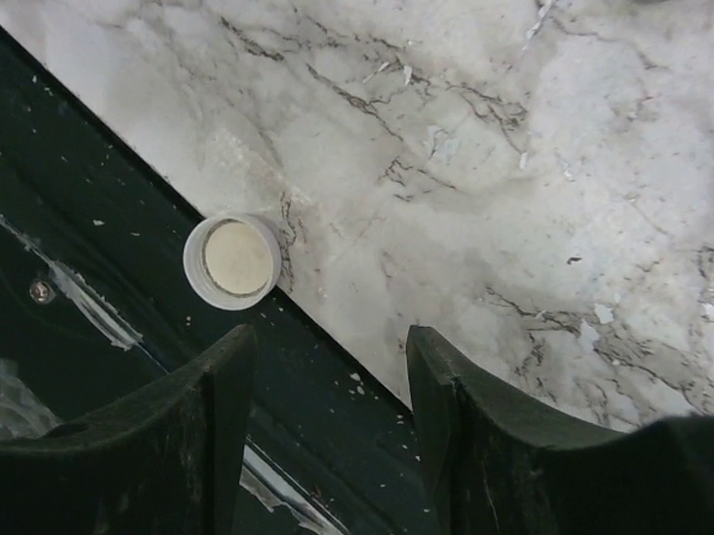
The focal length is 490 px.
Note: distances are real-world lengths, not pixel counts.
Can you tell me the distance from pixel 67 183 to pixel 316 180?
0.12 metres

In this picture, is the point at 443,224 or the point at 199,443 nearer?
the point at 199,443

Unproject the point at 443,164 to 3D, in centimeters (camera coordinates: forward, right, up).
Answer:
(18.9, 3.3, 4.0)

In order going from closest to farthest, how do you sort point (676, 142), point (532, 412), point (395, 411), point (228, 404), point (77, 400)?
point (532, 412) → point (228, 404) → point (676, 142) → point (395, 411) → point (77, 400)

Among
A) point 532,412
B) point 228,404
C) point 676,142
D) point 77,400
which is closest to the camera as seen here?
point 532,412

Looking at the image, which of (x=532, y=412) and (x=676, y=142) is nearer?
(x=532, y=412)

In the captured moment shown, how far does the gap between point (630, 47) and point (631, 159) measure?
39 millimetres

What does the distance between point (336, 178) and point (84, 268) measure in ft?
0.41

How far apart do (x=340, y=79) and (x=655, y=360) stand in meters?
0.16

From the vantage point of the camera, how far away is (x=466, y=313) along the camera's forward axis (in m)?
0.20

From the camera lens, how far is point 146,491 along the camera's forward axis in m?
0.06

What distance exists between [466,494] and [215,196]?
166mm

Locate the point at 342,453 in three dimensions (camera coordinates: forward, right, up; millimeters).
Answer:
(214, -7, -83)

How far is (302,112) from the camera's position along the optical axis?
19.5 centimetres

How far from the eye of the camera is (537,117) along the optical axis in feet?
0.59

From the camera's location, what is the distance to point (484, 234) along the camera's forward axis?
190mm

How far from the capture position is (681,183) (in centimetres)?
17.6

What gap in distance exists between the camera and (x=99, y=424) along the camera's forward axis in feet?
0.25

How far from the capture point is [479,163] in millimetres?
187

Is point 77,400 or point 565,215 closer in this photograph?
point 565,215

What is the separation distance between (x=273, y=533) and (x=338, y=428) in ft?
0.20

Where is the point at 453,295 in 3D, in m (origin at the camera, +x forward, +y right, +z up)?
(0.196, 0.039, -0.011)

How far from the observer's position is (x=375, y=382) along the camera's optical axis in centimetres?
20.8
